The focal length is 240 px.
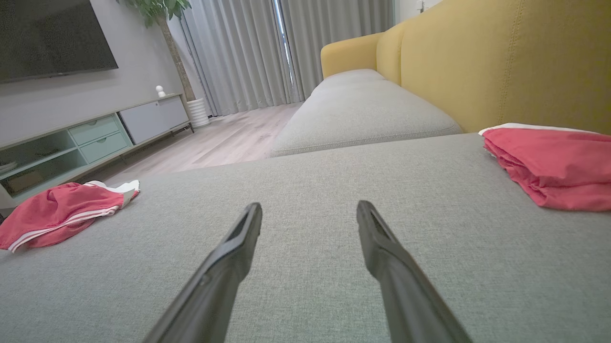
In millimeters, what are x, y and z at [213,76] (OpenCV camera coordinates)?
(-1465, -1815, 3688)

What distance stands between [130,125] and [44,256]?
231.5 cm

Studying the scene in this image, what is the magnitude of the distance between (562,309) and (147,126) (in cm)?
289.6

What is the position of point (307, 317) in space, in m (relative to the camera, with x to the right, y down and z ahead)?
(0.001, 0.099, 0.182)

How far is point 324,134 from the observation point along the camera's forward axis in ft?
2.220

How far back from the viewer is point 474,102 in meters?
0.592

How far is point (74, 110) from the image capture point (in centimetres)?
198.7

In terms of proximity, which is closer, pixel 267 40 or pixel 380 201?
pixel 380 201

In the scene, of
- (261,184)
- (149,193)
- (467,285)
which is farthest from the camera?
(149,193)

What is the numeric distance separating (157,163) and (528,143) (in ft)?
7.943

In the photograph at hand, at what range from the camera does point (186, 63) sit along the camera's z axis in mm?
3491

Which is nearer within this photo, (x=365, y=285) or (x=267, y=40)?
(x=365, y=285)

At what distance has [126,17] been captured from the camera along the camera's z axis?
2.506 meters

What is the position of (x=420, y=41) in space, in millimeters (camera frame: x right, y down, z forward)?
(505, -660, 1017)

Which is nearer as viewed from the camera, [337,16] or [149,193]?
[149,193]

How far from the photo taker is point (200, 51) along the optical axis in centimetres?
353.5

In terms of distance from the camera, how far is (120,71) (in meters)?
2.427

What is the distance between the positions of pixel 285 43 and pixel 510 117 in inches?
138.77

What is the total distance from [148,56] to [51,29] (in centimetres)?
108.3

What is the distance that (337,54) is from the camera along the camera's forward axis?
2544 millimetres

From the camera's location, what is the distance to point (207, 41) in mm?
3460

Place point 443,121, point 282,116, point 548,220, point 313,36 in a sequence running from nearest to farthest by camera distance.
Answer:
point 548,220 → point 443,121 → point 282,116 → point 313,36

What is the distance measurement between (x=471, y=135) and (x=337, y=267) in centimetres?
39.8
